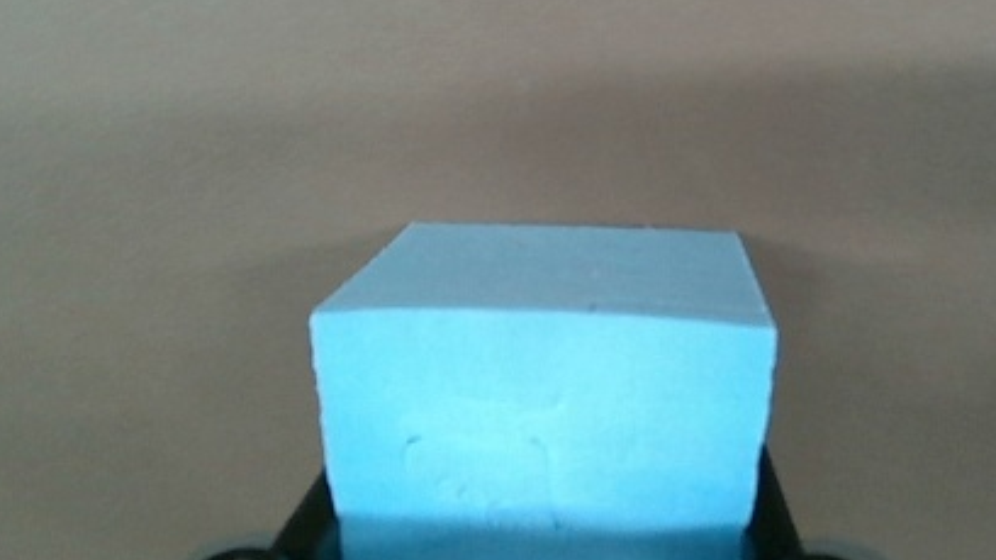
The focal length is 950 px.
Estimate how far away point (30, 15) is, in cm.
17.3
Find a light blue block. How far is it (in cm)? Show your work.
Position in the image: (544, 395)
Opposite edges: (329, 474), (756, 474)
Span in pixels = 756 − 329 = 427 px
Real span ≈ 5.7 cm
Distance from the camera = focal length × real span / span in pixels = 950 × 5.7 / 427 = 12.7 cm
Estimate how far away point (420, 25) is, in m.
0.173
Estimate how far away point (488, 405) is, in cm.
12.5
